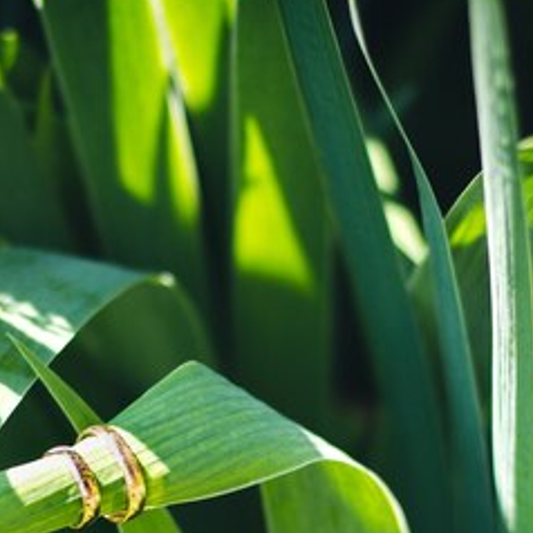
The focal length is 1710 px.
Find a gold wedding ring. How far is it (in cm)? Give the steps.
Pixel: (128, 471)
Edges: (106, 426), (137, 513)
Span in the image = √((137 - 106)² + (513 - 426)²) = 92 px
Physical span ≈ 2.1 cm
Distance = focal length × physical span / span in the image = 1710 × 2.1 / 92 = 39.0 cm
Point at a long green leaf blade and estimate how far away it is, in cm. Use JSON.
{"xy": [451, 366], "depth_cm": 44.6}
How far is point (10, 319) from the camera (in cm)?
43.8
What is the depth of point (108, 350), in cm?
51.4
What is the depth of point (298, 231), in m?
0.51
